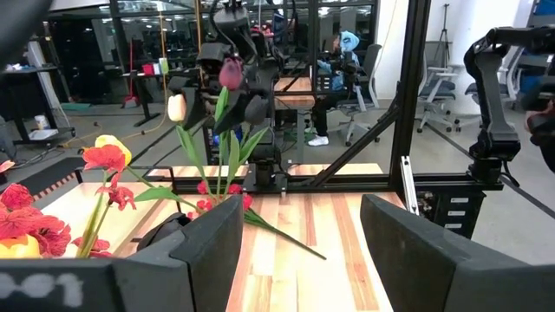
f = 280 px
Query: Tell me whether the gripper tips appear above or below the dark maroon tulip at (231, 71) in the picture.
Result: In the picture, the gripper tips are below the dark maroon tulip at (231, 71).
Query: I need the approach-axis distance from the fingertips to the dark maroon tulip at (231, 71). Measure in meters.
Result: Around 0.363 meters to go.
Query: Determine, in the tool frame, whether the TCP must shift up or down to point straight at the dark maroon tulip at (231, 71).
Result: For pointing at the dark maroon tulip at (231, 71), the required vertical shift in the end effector's frame is up.
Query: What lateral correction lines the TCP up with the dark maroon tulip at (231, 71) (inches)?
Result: For the dark maroon tulip at (231, 71): 3.4 inches left.
